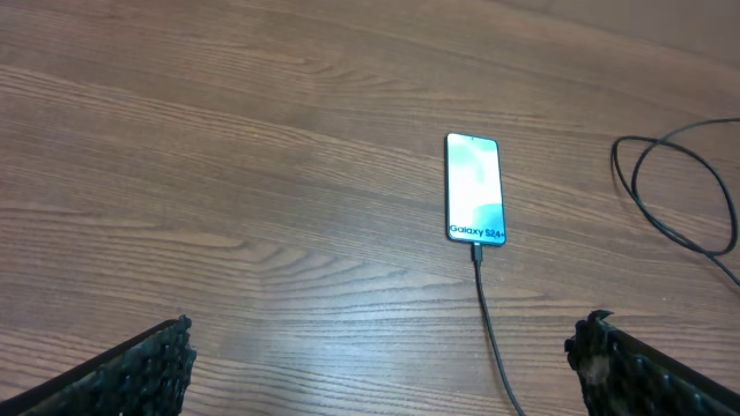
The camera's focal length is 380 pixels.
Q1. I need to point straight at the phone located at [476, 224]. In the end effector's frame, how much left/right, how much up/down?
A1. Right: 5.2 inches, then down: 5.9 inches.

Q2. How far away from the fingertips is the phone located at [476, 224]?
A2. ~15.5 inches.

